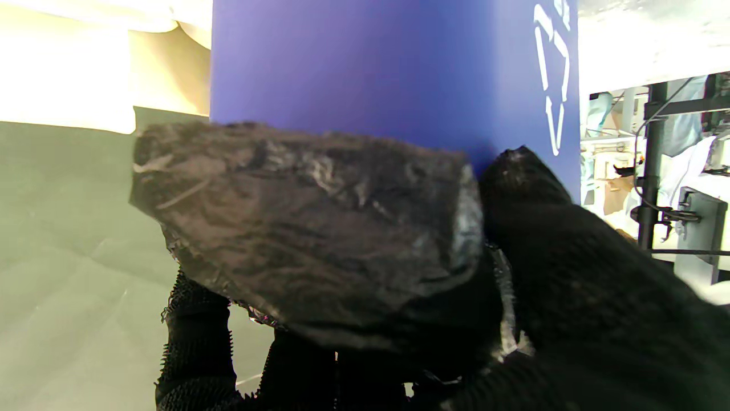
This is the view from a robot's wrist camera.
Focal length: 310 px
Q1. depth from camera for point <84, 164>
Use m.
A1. roughly 0.418 metres

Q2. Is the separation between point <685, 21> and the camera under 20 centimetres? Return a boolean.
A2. false

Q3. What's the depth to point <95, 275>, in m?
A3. roughly 0.429 metres

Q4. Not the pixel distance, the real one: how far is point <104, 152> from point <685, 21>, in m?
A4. roughly 0.796 metres

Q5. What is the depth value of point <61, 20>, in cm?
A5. roughly 39.9 centimetres

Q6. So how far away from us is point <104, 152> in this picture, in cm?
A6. roughly 43.2 centimetres

